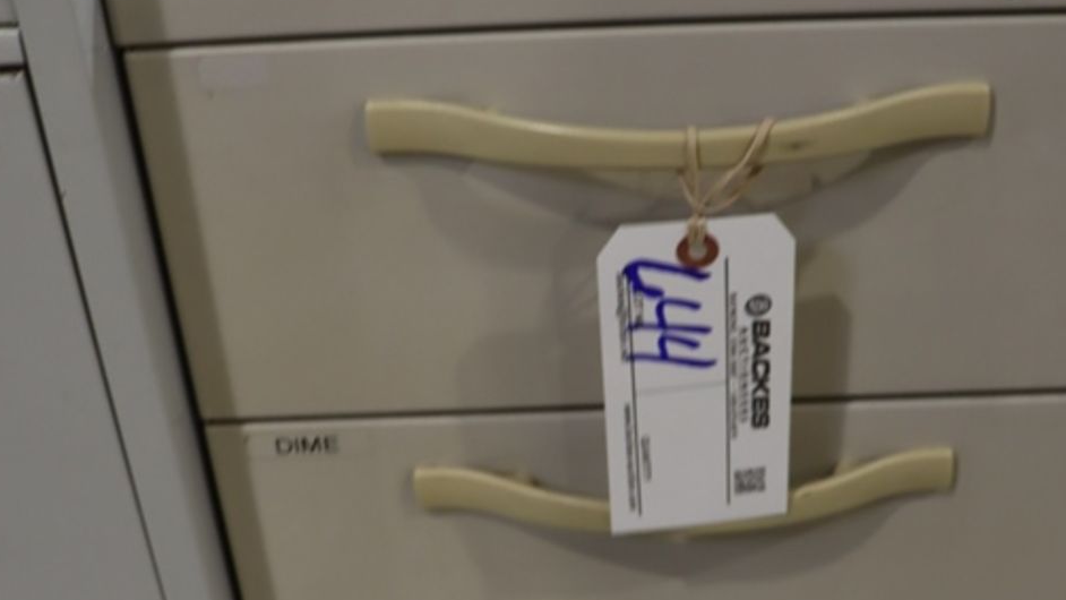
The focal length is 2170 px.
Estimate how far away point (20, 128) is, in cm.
78.1
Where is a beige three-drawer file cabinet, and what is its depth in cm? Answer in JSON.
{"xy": [466, 200], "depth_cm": 83.5}
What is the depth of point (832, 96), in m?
0.810
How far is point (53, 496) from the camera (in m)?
0.874
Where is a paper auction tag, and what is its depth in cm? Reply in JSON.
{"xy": [697, 373], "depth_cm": 85.5}
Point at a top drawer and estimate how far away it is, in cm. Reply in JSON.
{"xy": [530, 239], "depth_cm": 84.5}
